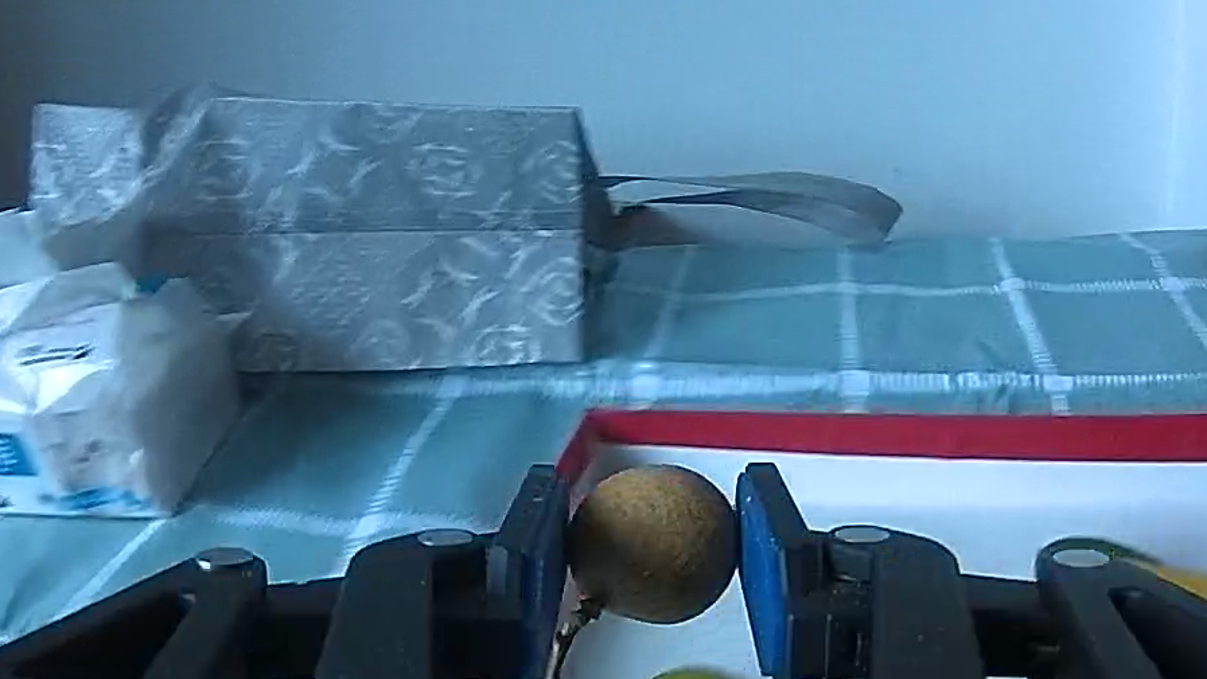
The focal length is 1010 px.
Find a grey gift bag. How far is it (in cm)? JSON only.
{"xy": [368, 242], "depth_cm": 45.1}
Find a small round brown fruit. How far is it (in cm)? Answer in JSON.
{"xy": [650, 541], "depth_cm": 12.4}
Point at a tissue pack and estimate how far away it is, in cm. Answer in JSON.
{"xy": [45, 404], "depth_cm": 33.1}
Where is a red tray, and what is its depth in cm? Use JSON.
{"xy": [973, 433], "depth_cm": 33.3}
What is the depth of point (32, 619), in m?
0.29
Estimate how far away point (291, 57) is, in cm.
74.8
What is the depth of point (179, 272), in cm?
43.6
